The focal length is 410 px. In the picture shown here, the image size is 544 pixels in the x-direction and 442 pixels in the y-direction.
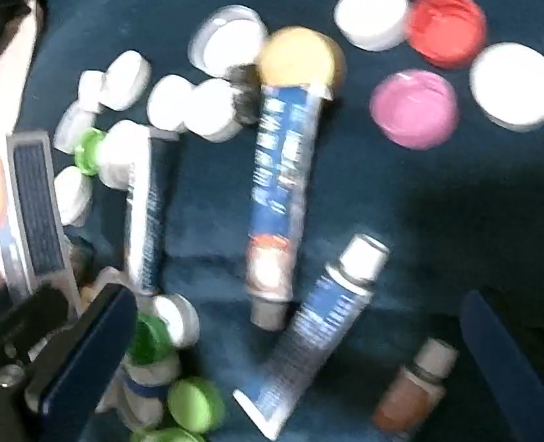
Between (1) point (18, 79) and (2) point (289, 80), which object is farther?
(1) point (18, 79)

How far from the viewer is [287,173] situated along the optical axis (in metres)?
0.157

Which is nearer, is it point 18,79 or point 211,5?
point 211,5

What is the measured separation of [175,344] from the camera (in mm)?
202

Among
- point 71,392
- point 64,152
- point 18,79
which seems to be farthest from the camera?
point 18,79

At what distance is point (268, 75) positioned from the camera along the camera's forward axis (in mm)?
174

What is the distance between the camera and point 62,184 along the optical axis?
0.820ft

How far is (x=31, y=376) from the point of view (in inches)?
2.81

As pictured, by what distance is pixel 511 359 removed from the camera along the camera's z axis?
7.7 centimetres

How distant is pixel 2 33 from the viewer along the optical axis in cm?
45.9

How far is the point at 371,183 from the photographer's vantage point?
0.503 feet

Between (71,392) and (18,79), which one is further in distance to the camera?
(18,79)

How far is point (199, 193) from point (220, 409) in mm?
111

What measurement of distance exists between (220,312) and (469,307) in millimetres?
126

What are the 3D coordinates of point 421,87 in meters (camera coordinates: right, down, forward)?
(0.056, -0.050, 0.139)

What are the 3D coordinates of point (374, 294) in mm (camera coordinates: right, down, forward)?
(39, 29, 152)

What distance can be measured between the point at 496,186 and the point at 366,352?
84 mm

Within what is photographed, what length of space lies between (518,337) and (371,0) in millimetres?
142

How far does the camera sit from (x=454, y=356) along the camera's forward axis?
139mm

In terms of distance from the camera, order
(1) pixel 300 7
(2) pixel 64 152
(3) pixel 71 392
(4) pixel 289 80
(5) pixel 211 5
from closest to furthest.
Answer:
1. (3) pixel 71 392
2. (4) pixel 289 80
3. (1) pixel 300 7
4. (5) pixel 211 5
5. (2) pixel 64 152

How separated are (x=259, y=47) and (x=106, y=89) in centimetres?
11.8

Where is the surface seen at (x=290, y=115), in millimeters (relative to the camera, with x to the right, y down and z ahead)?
(7, -42, 157)
